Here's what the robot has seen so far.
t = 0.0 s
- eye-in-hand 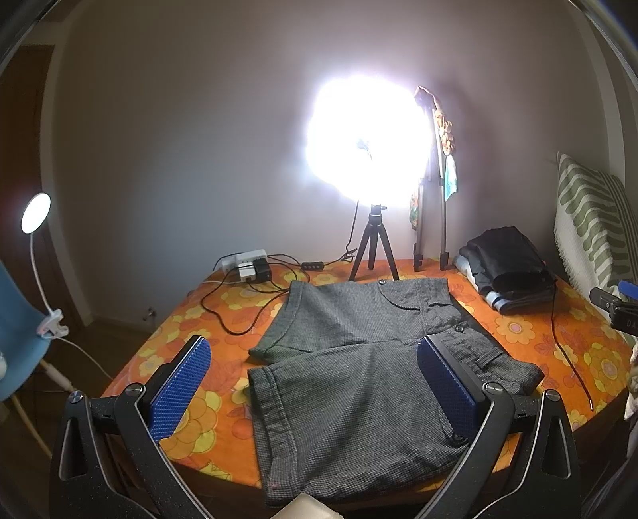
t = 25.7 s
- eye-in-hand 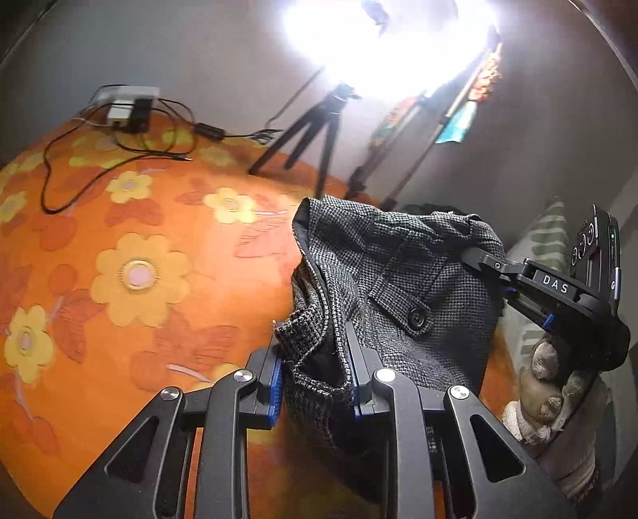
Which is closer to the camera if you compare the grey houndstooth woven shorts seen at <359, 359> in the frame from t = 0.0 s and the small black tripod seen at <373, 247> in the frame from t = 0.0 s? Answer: the grey houndstooth woven shorts
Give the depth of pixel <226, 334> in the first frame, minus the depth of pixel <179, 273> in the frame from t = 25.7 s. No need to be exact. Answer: 27 cm
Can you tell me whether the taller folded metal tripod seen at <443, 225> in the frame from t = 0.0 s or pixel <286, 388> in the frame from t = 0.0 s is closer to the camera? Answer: pixel <286, 388> in the frame from t = 0.0 s
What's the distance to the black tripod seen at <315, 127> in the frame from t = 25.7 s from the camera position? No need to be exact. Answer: ~33 cm
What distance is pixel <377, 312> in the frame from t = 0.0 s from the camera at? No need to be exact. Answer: ~46 cm
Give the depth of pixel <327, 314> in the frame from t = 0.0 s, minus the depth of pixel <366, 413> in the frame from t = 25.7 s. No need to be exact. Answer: 39 cm
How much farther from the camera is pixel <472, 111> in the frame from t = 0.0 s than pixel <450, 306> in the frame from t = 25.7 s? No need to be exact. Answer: 33 cm
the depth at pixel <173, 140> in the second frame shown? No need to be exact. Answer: ~33 cm
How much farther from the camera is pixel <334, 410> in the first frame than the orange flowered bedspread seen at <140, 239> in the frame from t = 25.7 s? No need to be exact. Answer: 5 cm
